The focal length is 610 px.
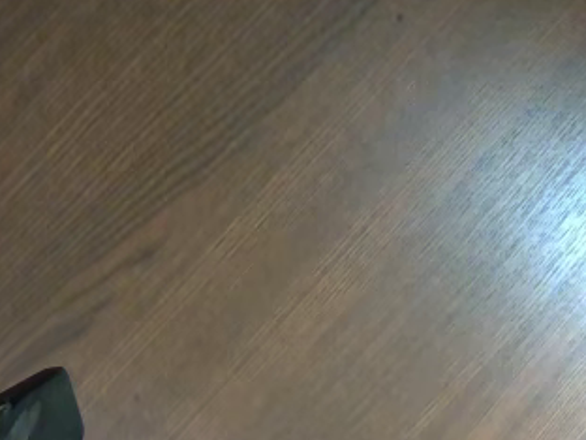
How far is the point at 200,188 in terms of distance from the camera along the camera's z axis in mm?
318

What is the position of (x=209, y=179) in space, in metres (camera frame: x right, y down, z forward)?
(-0.040, -0.021, 0.317)

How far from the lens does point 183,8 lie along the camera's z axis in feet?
0.967

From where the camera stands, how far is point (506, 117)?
12.77 inches

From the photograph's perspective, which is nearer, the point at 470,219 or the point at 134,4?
the point at 134,4

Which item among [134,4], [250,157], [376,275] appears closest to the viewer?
[134,4]

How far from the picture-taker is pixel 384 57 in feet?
1.015

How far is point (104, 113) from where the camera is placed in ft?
0.997

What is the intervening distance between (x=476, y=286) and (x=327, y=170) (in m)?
0.113

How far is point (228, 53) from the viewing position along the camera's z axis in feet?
0.991

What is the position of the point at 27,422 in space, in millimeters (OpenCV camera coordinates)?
(-34, 27, 90)

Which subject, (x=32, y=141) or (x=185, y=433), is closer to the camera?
(x=32, y=141)

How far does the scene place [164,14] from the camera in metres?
0.295

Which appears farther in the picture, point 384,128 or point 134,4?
point 384,128

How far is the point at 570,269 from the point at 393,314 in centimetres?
11.3

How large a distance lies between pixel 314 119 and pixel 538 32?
5.25 inches

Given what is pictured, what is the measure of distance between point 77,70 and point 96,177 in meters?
0.051

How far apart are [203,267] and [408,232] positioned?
110 millimetres

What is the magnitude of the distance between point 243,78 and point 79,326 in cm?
14.8

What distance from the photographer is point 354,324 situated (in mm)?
345

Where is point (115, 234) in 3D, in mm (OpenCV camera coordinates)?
(-85, 6, 319)

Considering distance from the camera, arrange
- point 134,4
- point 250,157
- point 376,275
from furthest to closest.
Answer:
point 376,275 → point 250,157 → point 134,4

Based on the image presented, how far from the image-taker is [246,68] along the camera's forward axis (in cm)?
30.4
